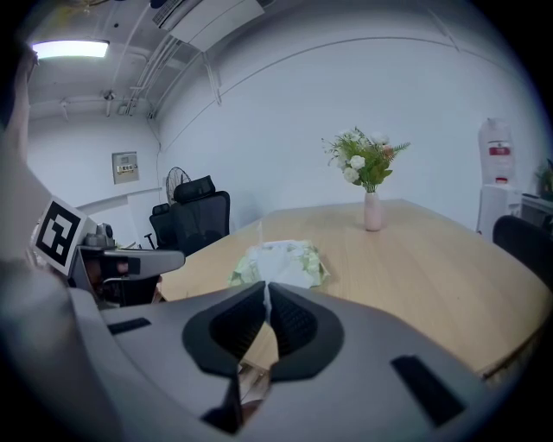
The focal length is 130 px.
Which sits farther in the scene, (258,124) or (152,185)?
(152,185)

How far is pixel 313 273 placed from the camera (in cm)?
19.9

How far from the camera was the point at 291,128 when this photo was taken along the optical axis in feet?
2.907

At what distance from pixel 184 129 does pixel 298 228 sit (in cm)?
206.6

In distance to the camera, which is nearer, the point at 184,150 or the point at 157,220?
the point at 184,150

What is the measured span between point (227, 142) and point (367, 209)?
4.404 ft

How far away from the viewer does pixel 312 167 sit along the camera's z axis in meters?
0.916

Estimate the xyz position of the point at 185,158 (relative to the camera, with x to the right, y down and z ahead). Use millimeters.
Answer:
(-1213, -874, 1548)

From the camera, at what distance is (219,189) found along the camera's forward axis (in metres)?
1.401

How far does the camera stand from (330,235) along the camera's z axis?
411 millimetres

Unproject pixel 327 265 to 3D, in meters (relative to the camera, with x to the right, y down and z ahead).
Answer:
(0.123, 0.099, 0.263)

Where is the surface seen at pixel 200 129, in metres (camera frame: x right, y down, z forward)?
(-0.871, -1.106, 1.291)

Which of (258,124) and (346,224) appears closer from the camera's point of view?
(346,224)

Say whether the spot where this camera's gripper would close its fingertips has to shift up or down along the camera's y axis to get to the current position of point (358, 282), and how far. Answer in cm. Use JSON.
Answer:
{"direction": "down", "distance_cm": 5.7}

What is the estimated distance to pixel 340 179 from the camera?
84.8cm

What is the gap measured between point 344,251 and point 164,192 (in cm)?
280.0

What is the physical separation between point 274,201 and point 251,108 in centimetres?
89.6

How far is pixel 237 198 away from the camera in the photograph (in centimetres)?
132.1

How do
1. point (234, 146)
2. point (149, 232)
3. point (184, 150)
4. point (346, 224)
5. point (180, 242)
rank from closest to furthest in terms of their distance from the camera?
point (346, 224) < point (180, 242) < point (234, 146) < point (184, 150) < point (149, 232)

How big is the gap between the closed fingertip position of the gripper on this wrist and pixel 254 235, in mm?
469

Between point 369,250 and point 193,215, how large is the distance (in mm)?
1051

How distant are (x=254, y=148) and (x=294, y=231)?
0.915 meters

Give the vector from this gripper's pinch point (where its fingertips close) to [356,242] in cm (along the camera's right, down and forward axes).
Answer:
(24.5, 0.9, 21.8)

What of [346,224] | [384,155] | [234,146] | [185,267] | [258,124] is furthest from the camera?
[234,146]

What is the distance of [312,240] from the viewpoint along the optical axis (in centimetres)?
40.4

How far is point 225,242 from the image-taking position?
0.541 metres

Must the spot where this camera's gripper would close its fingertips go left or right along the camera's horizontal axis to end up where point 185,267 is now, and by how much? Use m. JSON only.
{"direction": "left", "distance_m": 0.272}
